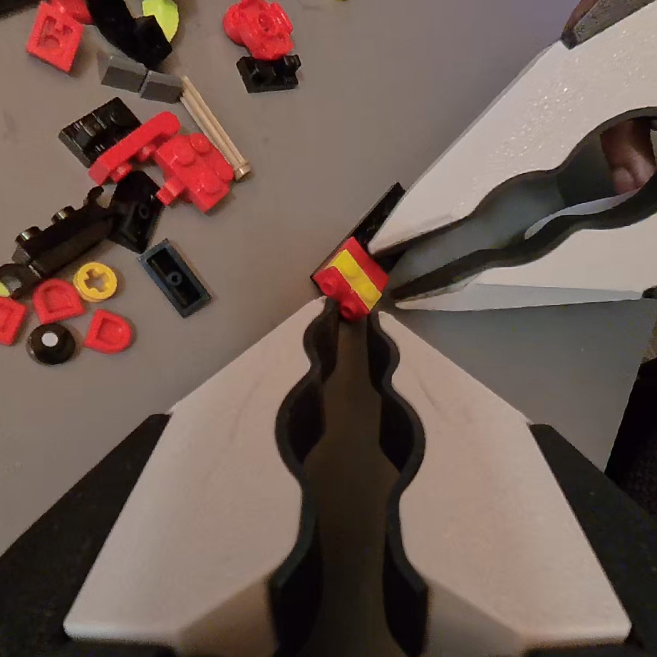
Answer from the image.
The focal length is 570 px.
i need the depth for point 399,95
A rough figure will do.
8 in
What distance separates point 20,598 from the camera? A rough figure will do.
3 in
I want to know how far point 139,137 is from the camera. A rough figure will do.
5 in
What's the camera's distance to point 18,411? A rough figure will do.
4 in
Find out if point 69,140 is farther than 3.7 in from the camera
Write 1 for yes and 0 for no.
1
Can you see whether point 58,601 or point 90,364 is farther from the camera?
Point 90,364
Based on this photo, what's the distance between point 69,140 and point 18,411? A rough figure will do.
2 in
How far is it from point 139,137 over to point 58,601? A rough figure will do.
4 in
